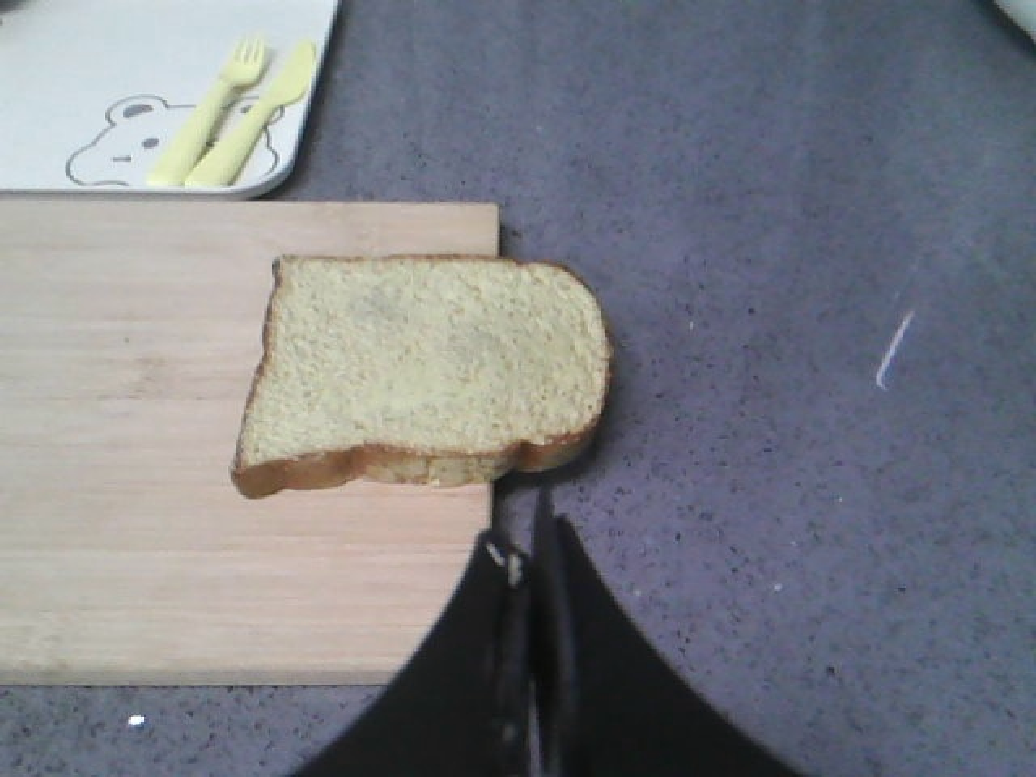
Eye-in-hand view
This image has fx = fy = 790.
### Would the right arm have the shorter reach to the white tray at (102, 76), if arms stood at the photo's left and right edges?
no

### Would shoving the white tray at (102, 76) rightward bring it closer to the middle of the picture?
yes

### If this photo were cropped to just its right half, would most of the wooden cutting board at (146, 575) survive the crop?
no

